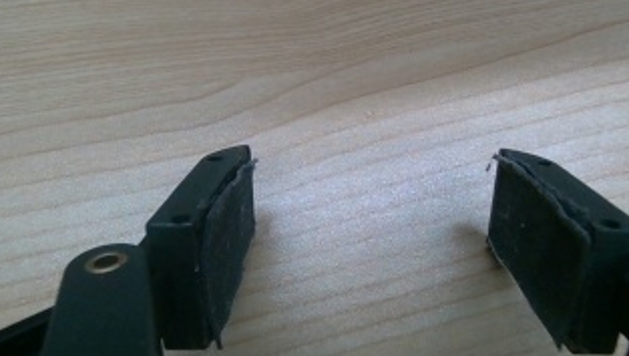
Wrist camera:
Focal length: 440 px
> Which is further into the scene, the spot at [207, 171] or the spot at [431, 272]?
I think the spot at [431, 272].
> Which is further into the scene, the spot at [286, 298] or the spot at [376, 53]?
I think the spot at [376, 53].
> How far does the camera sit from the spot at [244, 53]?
About 0.137 m.
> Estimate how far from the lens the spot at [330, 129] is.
I'd say 0.123 m.
